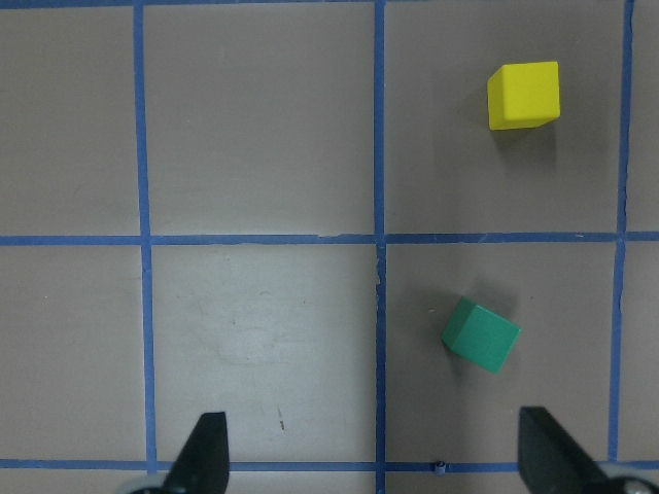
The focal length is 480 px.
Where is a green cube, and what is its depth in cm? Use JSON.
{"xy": [479, 334], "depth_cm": 43.6}
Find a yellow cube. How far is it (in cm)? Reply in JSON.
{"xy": [522, 90], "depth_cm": 42.3}
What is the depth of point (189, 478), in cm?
11.1
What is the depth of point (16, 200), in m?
0.486
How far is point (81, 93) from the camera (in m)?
0.478
